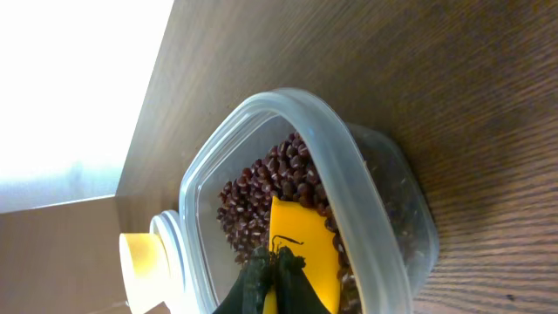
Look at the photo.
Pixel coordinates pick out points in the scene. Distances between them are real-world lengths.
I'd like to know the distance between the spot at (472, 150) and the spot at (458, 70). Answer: 1.4 inches
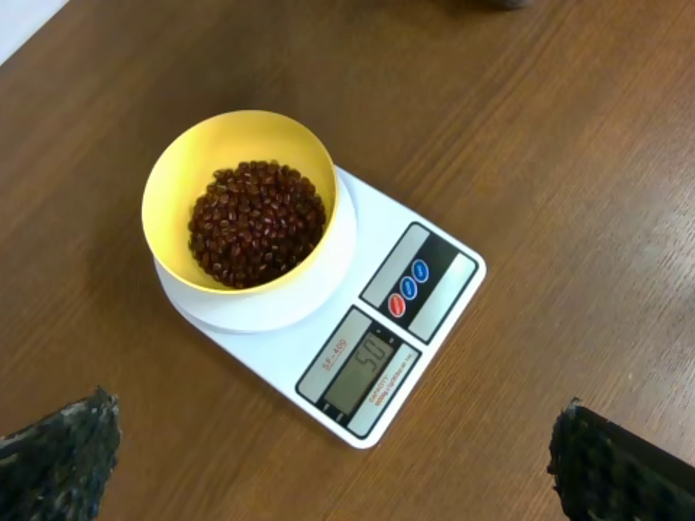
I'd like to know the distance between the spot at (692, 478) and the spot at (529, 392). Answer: 10.2 inches
